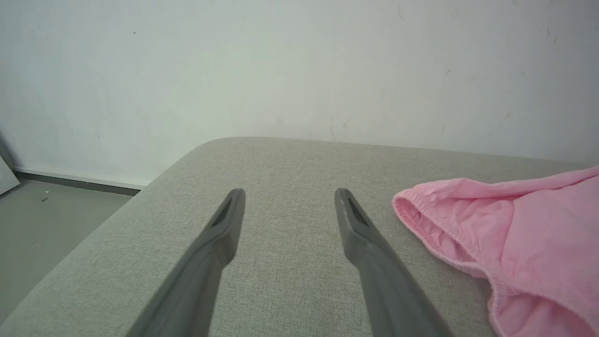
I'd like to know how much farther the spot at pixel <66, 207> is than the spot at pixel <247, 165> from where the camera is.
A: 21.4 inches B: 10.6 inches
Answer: A
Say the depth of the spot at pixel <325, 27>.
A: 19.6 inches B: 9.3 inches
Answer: A
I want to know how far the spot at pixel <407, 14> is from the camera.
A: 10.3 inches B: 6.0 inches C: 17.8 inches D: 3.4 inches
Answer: C
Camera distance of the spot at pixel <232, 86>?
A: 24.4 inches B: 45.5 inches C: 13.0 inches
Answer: A
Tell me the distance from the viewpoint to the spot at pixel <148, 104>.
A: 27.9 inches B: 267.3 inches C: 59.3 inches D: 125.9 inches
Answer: A
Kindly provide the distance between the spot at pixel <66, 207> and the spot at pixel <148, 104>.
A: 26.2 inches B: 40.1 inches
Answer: A
